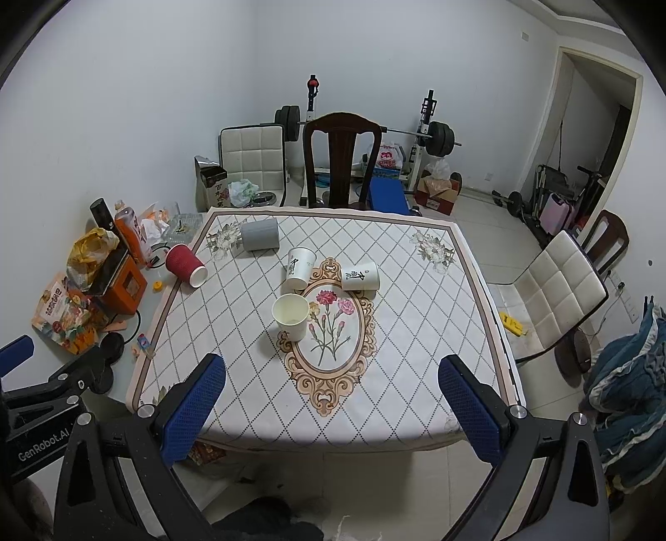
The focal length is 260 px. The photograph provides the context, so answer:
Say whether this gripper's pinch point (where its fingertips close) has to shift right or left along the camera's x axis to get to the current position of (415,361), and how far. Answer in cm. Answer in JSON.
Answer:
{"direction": "right", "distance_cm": 18.5}

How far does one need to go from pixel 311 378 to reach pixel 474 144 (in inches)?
109.62

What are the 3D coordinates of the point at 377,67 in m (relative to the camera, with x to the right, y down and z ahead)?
(0.401, -1.856, 1.605)

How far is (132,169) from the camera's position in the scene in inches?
25.37

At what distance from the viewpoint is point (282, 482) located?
83.0 centimetres

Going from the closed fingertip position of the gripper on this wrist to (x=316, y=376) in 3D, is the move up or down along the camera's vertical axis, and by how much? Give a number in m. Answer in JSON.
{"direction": "down", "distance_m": 0.153}

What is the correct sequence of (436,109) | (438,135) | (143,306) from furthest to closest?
(436,109) → (438,135) → (143,306)

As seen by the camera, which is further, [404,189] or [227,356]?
[404,189]

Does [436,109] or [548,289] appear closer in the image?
[548,289]

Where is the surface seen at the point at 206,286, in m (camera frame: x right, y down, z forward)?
(-0.328, 0.011, 0.625)

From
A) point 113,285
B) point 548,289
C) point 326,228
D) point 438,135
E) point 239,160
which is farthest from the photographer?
point 438,135

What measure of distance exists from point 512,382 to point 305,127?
1.38 meters

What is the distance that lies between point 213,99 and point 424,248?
137.9 cm

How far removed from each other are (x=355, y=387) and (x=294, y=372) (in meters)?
0.13

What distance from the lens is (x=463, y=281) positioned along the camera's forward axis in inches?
27.02

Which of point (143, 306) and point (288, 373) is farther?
point (143, 306)

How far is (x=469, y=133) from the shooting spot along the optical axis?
202.1 cm

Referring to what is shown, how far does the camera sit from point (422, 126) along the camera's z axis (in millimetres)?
1843

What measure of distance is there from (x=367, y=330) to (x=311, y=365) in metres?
0.15

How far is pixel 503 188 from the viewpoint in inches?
97.52

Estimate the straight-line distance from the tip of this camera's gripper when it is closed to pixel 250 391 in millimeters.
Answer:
413

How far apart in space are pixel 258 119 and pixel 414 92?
145.1 cm

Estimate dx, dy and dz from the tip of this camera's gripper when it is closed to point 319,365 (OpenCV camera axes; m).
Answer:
(-0.024, 0.134, 0.383)

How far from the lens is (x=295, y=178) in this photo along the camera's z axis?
2.48 meters

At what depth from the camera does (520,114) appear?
67.99 inches

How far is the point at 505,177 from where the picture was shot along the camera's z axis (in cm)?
235.4

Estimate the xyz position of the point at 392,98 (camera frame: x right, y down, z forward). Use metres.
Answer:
(0.556, -1.666, 1.838)
